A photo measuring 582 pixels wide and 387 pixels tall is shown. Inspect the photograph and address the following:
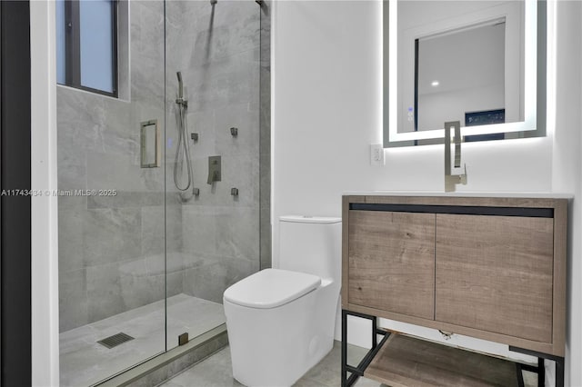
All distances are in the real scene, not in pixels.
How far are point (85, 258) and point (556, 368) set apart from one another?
209cm

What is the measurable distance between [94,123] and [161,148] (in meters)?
0.37

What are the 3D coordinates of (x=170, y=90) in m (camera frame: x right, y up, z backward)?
(-0.74, 0.64, -1.97)

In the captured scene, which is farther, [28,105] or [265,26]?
[265,26]

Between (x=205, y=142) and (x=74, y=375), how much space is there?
141 centimetres

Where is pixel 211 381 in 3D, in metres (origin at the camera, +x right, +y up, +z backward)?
(-0.39, -0.91, -1.55)

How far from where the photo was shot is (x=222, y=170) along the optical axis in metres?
2.16

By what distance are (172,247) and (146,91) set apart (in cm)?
98

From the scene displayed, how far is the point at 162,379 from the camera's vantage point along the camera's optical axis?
1.54 metres

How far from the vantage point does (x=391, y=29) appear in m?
1.78

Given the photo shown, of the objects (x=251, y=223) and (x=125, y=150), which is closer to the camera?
(x=125, y=150)

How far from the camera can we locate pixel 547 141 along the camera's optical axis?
4.76 feet

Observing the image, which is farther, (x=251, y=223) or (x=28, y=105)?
(x=251, y=223)

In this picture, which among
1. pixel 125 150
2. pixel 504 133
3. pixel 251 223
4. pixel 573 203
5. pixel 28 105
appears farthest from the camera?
pixel 251 223

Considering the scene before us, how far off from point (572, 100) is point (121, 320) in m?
2.32

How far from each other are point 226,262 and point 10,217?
1245 mm

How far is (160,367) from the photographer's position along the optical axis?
5.05 feet

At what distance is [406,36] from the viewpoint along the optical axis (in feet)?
5.75

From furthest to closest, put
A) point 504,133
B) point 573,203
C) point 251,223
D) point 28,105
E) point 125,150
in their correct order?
point 251,223 → point 125,150 → point 504,133 → point 28,105 → point 573,203

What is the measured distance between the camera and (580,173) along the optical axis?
0.95 m

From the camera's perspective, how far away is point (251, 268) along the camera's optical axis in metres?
2.21

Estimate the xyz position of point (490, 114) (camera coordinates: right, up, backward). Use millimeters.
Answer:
(978, 390, -1565)

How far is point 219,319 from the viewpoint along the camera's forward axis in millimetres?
2010
